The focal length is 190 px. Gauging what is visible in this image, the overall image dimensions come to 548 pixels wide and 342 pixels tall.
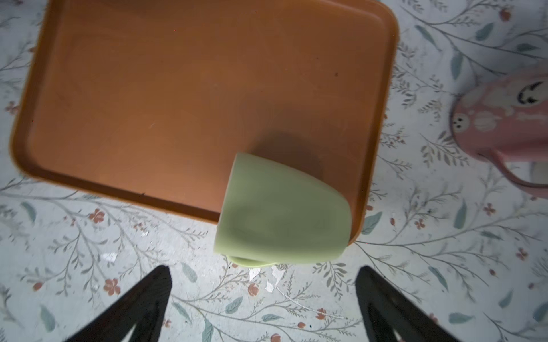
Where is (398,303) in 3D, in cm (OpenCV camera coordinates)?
(4.8, 4.5, 6.9)

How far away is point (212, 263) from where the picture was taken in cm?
21.4

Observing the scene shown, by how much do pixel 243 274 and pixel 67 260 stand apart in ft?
0.629

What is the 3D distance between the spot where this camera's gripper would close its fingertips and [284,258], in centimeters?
6.0

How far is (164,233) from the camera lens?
0.213 metres

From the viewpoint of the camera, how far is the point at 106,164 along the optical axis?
0.210 metres

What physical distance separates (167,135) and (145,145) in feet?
0.087

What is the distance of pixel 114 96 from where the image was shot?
21.4cm

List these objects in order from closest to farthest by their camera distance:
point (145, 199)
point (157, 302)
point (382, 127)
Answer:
point (157, 302), point (145, 199), point (382, 127)

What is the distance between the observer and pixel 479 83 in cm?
23.6

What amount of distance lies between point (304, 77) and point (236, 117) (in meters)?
0.091

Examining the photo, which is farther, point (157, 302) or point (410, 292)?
point (410, 292)

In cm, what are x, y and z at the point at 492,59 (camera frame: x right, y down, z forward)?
(28.1, -12.5, 23.7)

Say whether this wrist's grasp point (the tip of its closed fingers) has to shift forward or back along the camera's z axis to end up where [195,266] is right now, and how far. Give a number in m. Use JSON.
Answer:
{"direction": "forward", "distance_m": 0.117}

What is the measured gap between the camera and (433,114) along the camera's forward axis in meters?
0.231

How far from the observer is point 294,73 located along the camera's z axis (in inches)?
8.75

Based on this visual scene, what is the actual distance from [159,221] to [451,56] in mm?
394

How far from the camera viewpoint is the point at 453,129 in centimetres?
22.9

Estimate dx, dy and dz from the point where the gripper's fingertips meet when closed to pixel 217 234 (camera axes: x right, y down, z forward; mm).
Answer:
(-36, -5, 46)

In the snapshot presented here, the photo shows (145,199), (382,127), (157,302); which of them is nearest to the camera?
(157,302)

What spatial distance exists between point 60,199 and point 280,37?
0.985ft

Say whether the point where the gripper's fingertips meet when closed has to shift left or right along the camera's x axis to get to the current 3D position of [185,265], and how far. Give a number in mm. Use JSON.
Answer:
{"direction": "left", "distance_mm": 89}

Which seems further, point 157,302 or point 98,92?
point 98,92

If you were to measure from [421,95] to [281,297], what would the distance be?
27.7cm

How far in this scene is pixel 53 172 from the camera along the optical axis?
0.207 meters

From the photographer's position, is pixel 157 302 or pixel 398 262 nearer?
pixel 157 302

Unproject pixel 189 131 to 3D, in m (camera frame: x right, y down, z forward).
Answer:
(-0.085, -0.038, 0.215)
